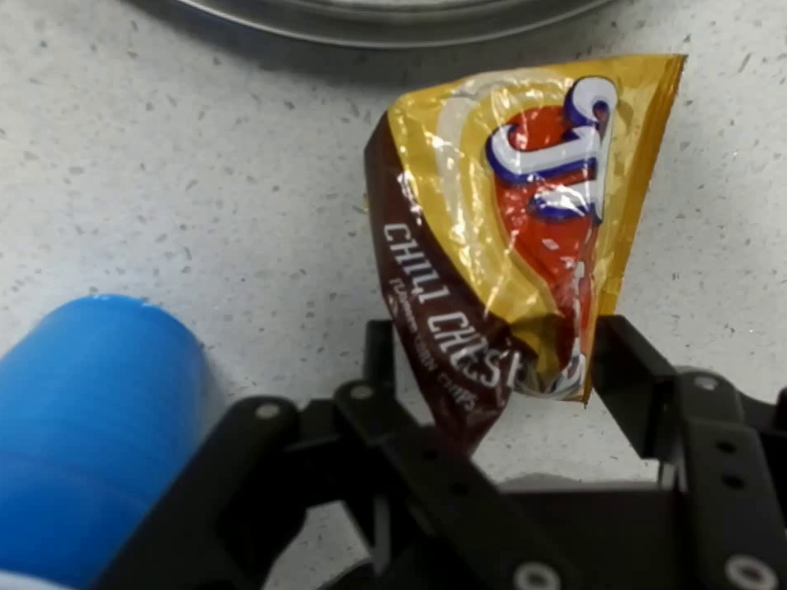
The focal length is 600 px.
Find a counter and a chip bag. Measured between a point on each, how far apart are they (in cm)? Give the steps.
Counter: at (61, 172), depth ≈ 18.2 cm
Chip bag: at (505, 229), depth ≈ 13.5 cm
Gap in the image plane ≈ 12.7 cm
Depth gap = 18.2 - 13.5 = 4.7 cm
Straight-line distance = √(gap in the image plane² + depth gap²) = √(12.7² + 4.7²) = 13.5 cm
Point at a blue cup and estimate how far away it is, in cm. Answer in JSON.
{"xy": [61, 434], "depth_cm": 13.0}
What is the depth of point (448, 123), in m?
0.137
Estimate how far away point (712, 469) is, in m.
0.092
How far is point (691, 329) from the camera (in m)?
0.232
